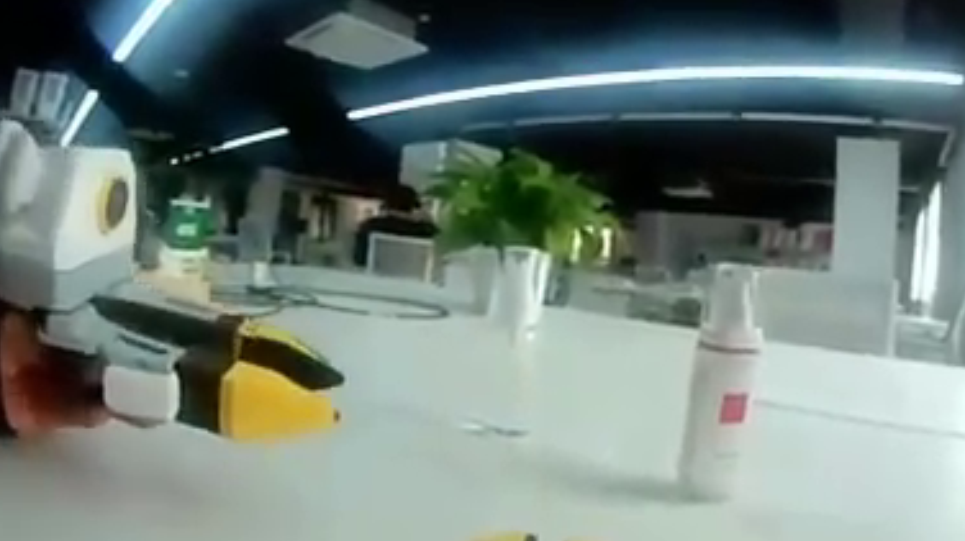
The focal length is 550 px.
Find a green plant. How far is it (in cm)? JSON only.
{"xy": [512, 201], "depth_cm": 90.8}
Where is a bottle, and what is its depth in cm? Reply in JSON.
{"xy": [727, 342], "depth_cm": 26.1}
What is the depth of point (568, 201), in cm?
94.0
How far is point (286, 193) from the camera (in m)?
4.522
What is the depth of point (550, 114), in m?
4.610
